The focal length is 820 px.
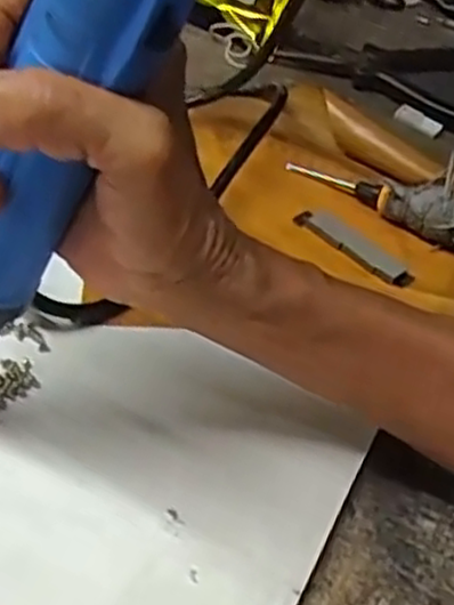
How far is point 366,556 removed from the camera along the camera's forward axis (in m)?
0.304

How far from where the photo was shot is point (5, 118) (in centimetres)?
20.8

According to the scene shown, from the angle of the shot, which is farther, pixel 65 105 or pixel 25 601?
pixel 25 601

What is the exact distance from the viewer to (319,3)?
0.618 meters

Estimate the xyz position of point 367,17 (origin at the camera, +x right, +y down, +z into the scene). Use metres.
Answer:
(0.108, -0.219, 0.616)

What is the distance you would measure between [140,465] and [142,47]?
16.4 centimetres

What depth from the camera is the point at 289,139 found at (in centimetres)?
47.1

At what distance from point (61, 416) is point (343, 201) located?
0.199 m

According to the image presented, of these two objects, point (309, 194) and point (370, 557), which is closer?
point (370, 557)

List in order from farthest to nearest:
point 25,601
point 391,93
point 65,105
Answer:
point 391,93 → point 25,601 → point 65,105

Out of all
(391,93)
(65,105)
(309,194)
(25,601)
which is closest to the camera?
(65,105)

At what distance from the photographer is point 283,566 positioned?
290 mm

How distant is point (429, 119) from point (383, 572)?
29.7cm

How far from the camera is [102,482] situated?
1.010ft

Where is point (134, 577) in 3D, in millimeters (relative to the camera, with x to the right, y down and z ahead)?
(-31, 92, 287)

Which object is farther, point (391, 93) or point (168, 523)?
point (391, 93)

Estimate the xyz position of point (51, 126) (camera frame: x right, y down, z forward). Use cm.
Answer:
(-4.5, -4.5, 21.0)

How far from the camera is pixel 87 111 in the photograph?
21.0cm

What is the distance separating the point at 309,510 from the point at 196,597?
51 mm

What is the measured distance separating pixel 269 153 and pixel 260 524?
232 mm

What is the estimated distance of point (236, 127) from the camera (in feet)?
1.576

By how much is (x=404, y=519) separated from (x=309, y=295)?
0.106 metres

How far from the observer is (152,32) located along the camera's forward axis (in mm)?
209
